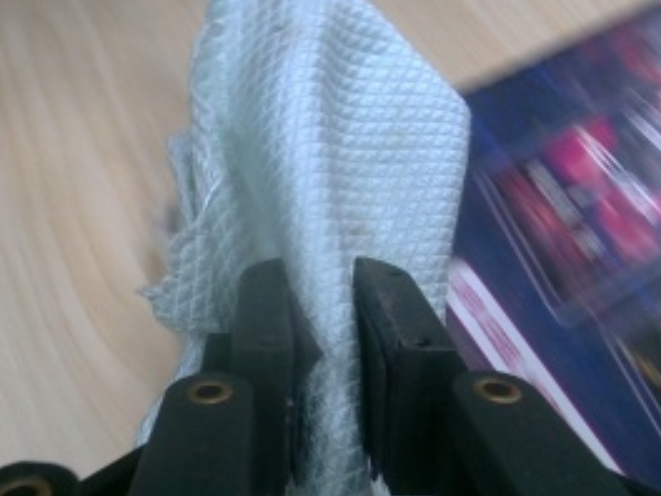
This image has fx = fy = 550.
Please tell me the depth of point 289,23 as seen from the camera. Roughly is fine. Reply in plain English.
The depth is 100 mm.
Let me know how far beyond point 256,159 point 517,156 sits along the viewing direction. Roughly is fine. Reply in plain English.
Looks like 51 mm.
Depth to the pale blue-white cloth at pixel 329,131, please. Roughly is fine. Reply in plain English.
Close to 96 mm.
